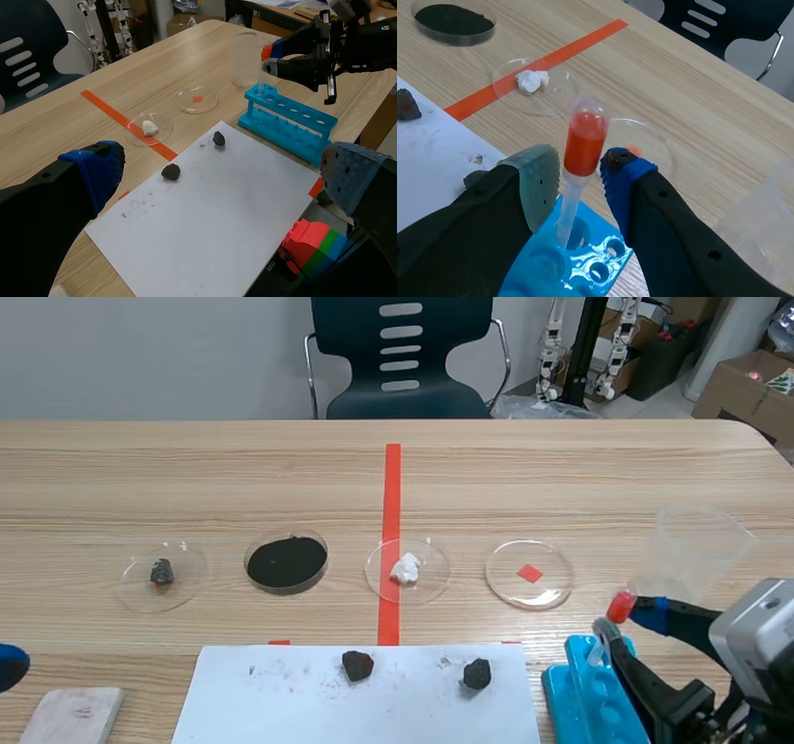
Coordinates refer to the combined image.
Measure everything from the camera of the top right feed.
<question>Between the blue tube rack @ (589, 271) and the dropper @ (582, 153), which is nearer the lens?
A: the dropper B: the blue tube rack</question>
<answer>A</answer>
<question>Depth ordering question: pixel (537, 154) in front of pixel (774, 246) relative to the camera?
A: Yes B: No</question>
<answer>A</answer>
<question>What's the additional depth of pixel (784, 188) compared with pixel (617, 192)?
A: 55 millimetres B: 121 millimetres C: 180 millimetres D: 82 millimetres</question>
<answer>B</answer>
<question>Pick the nearer of pixel (588, 212) and pixel (695, 252).
A: pixel (588, 212) B: pixel (695, 252)</question>
<answer>B</answer>
<question>What is the Euclidean distance between pixel (588, 212) and pixel (677, 101)?
A: 151 millimetres B: 259 millimetres C: 446 millimetres</question>
<answer>B</answer>
